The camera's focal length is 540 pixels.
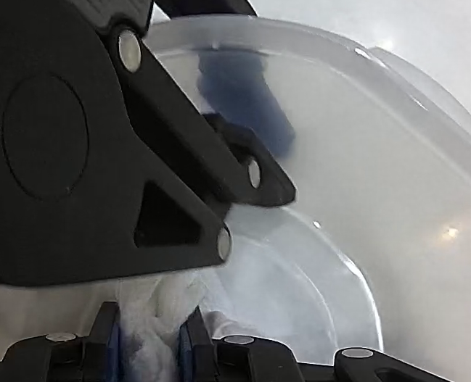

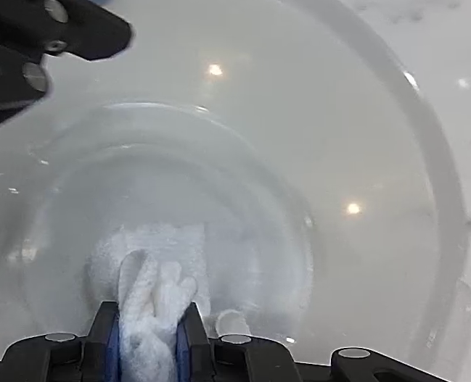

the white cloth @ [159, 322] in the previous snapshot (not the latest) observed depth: 4.9 inches
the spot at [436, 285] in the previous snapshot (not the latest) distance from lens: 7.4 inches
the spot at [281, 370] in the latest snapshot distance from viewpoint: 3.5 inches
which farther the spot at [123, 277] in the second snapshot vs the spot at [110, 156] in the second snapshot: the spot at [110, 156] in the second snapshot
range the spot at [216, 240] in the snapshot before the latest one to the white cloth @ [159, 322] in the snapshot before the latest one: 1.0 inches
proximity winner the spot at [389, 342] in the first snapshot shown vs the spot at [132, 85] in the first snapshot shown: the spot at [132, 85] in the first snapshot shown
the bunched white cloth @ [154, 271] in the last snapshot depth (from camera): 5.2 inches
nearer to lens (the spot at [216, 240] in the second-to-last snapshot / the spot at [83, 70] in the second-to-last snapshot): the spot at [83, 70] in the second-to-last snapshot
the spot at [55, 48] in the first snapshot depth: 2.7 inches
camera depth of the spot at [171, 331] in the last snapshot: 4.7 inches
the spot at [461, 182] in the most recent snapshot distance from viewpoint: 9.7 inches
